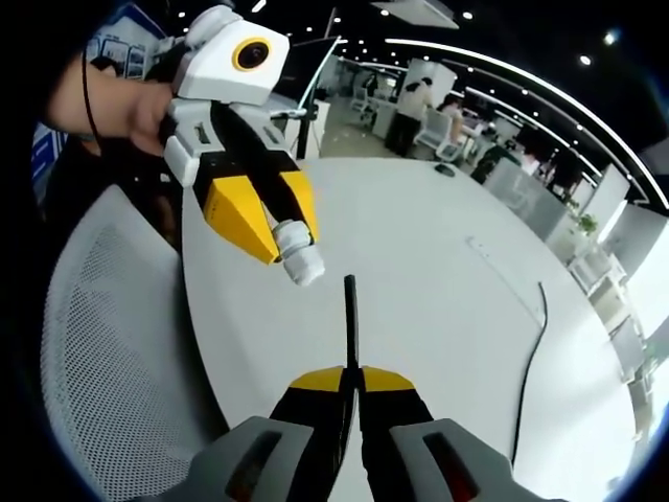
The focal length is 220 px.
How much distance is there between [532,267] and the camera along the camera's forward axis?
0.517 metres

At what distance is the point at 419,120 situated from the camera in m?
2.720

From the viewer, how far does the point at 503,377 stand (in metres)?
0.251

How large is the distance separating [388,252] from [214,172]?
0.332 metres

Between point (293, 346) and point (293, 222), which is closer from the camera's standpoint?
point (293, 222)

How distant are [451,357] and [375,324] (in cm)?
12.3

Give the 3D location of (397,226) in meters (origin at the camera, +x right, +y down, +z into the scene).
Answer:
(0.113, -0.071, 0.457)

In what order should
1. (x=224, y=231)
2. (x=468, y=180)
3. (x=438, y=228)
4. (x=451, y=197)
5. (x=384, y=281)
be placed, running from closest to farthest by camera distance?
1. (x=224, y=231)
2. (x=384, y=281)
3. (x=438, y=228)
4. (x=451, y=197)
5. (x=468, y=180)

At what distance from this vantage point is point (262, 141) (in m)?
0.130

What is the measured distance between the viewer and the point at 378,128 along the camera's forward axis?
354.8cm

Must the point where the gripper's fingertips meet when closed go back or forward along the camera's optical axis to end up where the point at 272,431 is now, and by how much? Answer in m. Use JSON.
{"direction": "back", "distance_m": 0.078}

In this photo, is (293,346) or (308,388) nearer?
(308,388)

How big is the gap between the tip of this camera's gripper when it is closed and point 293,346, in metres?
0.136

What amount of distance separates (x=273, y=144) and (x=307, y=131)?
653 millimetres

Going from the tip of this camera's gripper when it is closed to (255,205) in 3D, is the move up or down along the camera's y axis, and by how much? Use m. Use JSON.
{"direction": "up", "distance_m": 0.089}

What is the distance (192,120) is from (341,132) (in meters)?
4.002

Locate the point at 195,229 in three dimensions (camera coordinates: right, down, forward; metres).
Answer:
(-0.262, -0.053, 0.324)

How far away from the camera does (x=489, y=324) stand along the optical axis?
12.71 inches

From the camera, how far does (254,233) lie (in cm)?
10.0

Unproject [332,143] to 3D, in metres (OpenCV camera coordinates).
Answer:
(-0.168, -1.698, 2.924)

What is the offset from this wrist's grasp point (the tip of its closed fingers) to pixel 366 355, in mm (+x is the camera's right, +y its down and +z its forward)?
(23, 54, 125)

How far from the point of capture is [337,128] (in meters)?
3.556

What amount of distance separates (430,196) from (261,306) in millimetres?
568

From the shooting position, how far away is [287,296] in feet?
0.932

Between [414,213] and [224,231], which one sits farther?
[414,213]

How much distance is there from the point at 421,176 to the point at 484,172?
1998mm

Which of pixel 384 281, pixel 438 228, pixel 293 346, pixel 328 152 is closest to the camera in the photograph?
pixel 293 346
